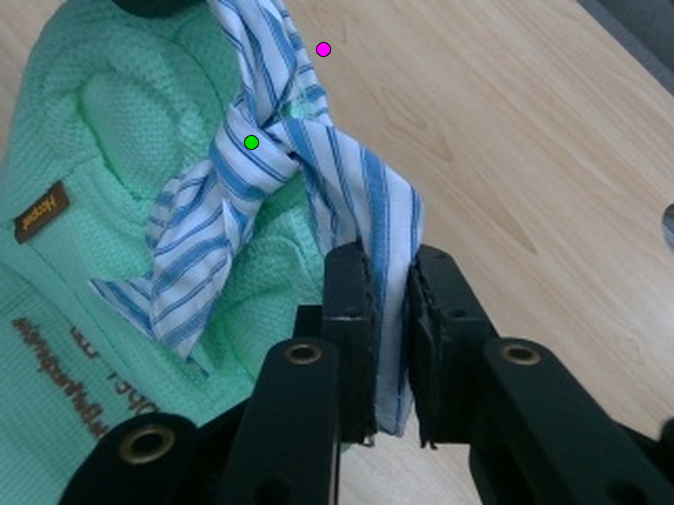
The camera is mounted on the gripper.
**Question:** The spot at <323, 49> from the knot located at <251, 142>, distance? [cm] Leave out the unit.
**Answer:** 21.3

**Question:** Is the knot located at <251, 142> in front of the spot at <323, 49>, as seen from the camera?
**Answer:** Yep.

